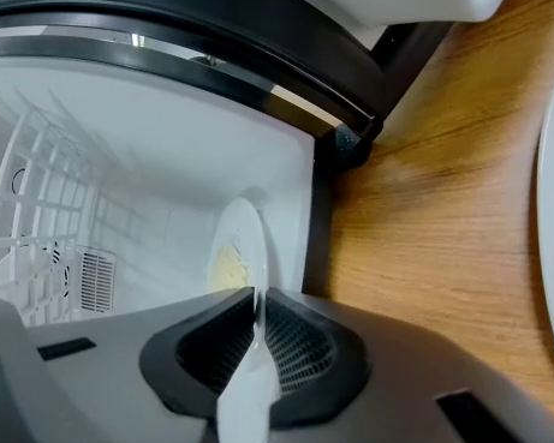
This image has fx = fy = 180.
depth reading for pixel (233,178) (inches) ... 7.0
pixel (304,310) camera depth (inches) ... 3.4
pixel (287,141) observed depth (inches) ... 4.6
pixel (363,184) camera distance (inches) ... 5.5
